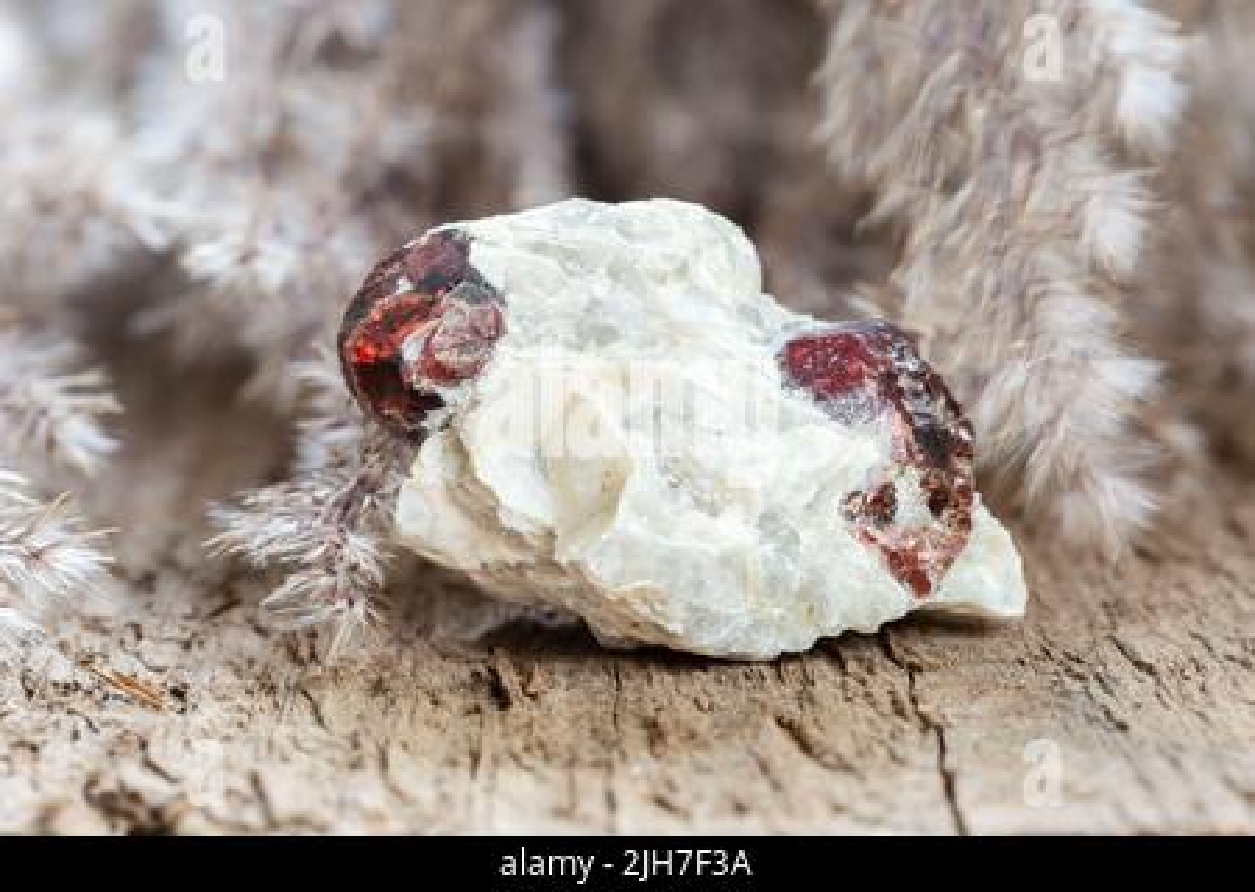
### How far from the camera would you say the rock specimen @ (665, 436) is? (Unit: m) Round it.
0.14 metres.

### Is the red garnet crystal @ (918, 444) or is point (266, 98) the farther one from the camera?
point (266, 98)

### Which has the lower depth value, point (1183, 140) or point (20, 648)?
Point (20, 648), by the look of it.

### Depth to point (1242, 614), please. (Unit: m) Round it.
About 0.15 metres.

